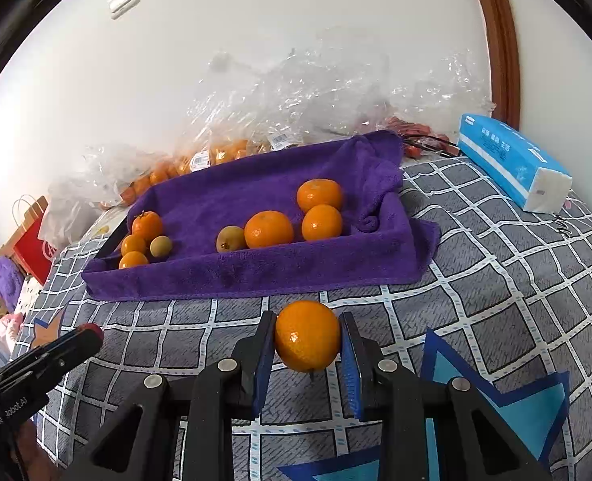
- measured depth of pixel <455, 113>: 329 mm.
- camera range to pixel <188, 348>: 152 mm.
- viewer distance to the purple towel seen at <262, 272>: 166 mm.
